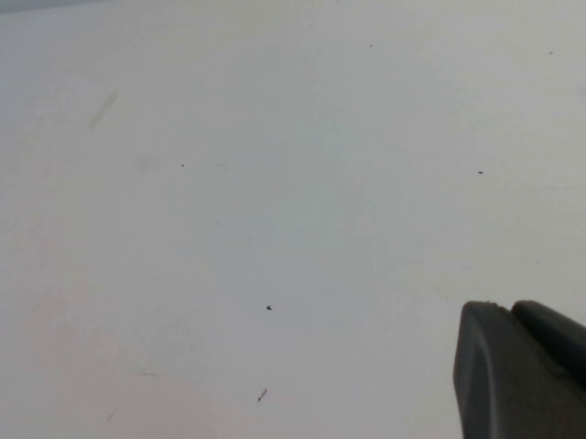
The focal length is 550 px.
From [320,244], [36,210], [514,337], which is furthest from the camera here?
[36,210]

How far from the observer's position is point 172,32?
0.529 meters

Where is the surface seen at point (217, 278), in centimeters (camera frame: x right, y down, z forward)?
(-4.1, 2.6, 31.2)

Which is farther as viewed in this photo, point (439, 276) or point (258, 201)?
point (258, 201)

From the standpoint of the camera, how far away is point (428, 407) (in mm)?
247

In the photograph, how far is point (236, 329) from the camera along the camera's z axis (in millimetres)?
285

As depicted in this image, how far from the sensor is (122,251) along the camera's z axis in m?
0.332

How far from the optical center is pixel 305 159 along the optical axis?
1.255ft

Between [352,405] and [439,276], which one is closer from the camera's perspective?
[352,405]

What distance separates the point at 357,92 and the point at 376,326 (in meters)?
0.221

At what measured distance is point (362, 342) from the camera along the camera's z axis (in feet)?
0.903

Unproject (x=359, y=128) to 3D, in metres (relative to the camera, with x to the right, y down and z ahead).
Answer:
(0.051, -0.075, 0.404)

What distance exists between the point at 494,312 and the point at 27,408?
22.9 centimetres

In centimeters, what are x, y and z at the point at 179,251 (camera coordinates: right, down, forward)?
(-6.5, 1.1, 32.9)

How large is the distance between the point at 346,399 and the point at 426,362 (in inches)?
1.70

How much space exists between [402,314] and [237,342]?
0.281ft

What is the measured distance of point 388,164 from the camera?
1.225 ft

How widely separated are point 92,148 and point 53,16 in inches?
9.76

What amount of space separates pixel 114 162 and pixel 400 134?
203mm

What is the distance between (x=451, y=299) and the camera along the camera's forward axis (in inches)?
11.46

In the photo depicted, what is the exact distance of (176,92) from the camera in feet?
1.492

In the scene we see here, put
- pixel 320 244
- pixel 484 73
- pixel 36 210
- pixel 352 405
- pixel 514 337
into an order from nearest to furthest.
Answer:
pixel 514 337 < pixel 352 405 < pixel 320 244 < pixel 36 210 < pixel 484 73

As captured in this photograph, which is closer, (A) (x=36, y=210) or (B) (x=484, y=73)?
(A) (x=36, y=210)
